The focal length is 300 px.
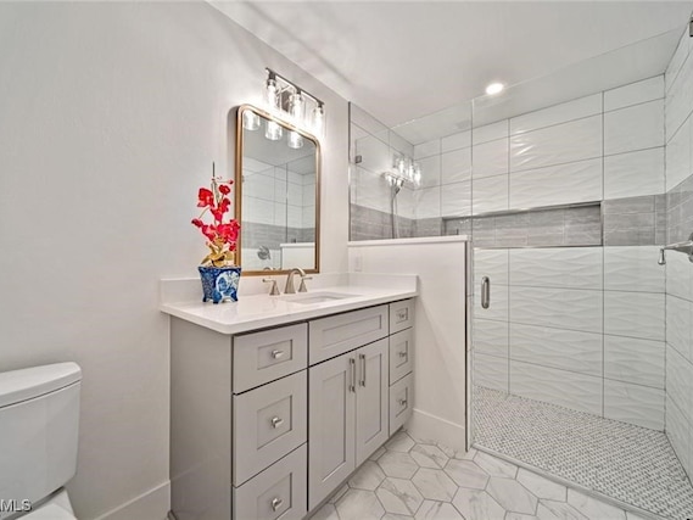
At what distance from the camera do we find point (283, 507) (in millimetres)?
1061

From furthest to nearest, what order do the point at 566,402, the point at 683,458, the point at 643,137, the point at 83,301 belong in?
the point at 566,402 → the point at 643,137 → the point at 683,458 → the point at 83,301

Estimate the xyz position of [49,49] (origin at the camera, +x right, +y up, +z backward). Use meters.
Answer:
(-1.00, 0.71, -0.98)

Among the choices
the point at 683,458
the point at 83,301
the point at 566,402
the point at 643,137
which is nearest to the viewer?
the point at 83,301

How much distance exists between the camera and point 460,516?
1269 millimetres

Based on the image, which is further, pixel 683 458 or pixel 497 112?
pixel 497 112

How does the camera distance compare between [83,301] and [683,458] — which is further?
[683,458]

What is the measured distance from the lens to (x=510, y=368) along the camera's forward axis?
242 cm

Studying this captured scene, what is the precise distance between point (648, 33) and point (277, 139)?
82.7 inches

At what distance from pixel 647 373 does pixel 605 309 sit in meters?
0.41

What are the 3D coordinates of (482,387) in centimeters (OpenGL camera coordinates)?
(110, -104, -250)

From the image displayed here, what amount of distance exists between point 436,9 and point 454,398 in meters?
2.05

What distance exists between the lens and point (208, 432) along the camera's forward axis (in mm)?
1020

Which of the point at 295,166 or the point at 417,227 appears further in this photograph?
the point at 417,227

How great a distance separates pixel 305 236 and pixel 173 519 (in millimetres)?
1489

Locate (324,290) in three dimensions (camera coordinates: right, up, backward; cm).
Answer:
(-15, -20, -198)

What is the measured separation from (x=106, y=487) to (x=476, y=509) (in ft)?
4.87

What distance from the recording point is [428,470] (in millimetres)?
1542

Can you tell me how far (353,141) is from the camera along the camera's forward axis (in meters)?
2.37

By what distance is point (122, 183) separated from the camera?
113cm

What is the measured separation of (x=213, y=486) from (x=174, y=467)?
0.37 meters

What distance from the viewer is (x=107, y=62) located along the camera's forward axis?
1.10 metres

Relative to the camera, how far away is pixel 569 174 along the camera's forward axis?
2213 mm
